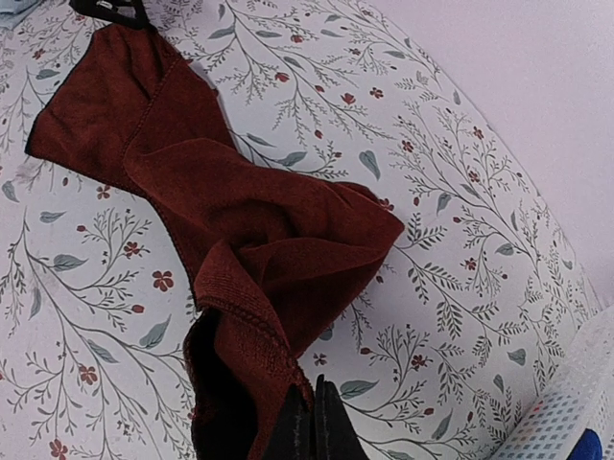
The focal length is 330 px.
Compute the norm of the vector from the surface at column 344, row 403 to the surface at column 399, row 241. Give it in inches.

5.8 in.

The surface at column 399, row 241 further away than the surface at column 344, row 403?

Yes.

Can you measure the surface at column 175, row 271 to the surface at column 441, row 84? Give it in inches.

15.3 in.

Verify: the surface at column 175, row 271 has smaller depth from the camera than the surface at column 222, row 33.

Yes.

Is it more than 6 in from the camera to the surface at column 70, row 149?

Yes.

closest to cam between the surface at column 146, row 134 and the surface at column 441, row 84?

The surface at column 146, row 134.

